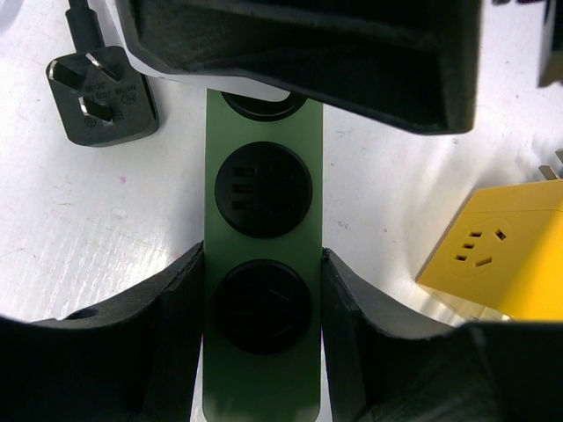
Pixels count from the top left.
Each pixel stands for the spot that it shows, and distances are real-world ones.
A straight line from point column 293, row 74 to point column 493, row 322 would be 0.058 meters long.
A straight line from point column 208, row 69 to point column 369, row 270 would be 0.124 meters long.
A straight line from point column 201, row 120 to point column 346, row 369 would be 0.123 meters long.
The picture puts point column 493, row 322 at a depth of 0.034 meters.
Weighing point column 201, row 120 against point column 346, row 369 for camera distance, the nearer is point column 346, row 369.
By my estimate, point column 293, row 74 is 0.071 meters from the camera.
